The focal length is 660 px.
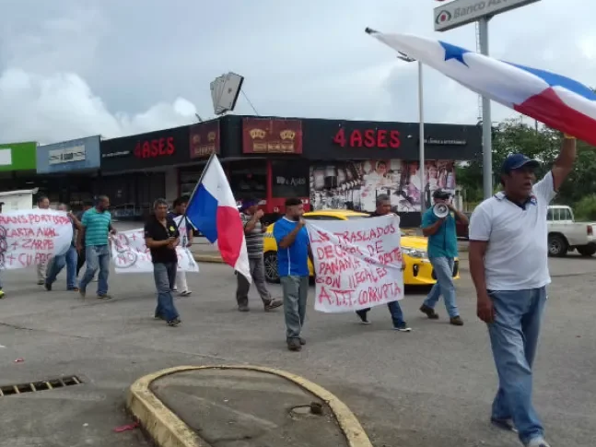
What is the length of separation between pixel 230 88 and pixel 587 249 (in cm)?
1836

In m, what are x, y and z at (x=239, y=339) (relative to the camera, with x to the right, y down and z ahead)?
(-0.71, 1.41, 8.02)

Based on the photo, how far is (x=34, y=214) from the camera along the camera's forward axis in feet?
40.7

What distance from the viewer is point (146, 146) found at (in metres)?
36.1

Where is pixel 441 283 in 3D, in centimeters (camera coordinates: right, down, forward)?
(191, 79, 877)

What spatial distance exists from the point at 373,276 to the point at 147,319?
3350 mm

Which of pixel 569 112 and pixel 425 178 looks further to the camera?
pixel 425 178

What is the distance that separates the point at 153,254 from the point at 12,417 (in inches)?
158

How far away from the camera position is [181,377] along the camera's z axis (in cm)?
583

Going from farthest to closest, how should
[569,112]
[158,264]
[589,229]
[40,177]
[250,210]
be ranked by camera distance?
[40,177] > [589,229] > [250,210] > [158,264] > [569,112]

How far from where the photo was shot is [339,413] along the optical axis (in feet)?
15.5

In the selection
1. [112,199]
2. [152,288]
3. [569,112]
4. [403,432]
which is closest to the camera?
[569,112]

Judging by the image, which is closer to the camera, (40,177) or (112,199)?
(112,199)

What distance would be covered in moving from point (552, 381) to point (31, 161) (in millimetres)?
47820

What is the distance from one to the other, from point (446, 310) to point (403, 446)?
5416 millimetres

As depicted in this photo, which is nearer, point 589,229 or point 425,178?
point 589,229

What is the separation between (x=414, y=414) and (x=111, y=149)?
36.4 meters

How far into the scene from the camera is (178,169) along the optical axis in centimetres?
3777

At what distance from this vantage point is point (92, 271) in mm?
11458

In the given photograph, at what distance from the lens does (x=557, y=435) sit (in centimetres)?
453

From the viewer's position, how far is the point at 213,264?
18048 mm

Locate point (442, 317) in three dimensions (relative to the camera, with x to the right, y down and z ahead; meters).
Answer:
(2.02, 1.31, 9.24)

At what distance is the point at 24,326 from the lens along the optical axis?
9.03m
